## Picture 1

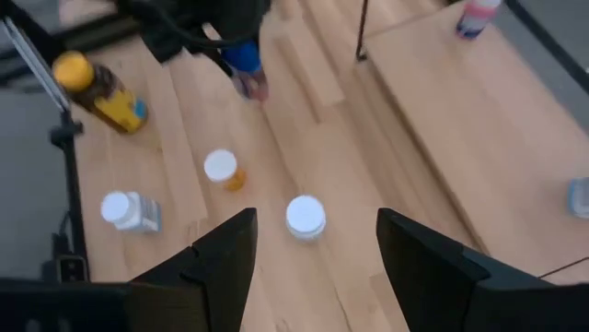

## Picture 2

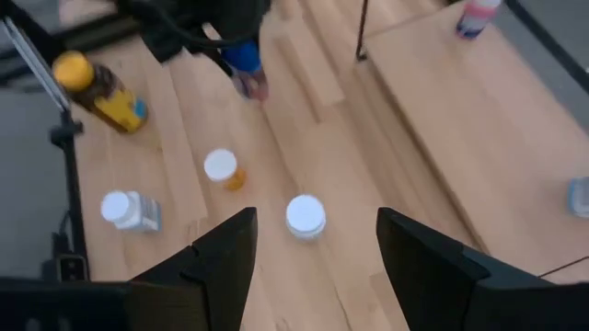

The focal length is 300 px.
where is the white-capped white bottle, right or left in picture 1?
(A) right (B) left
B
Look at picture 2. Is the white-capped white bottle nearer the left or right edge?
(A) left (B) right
A
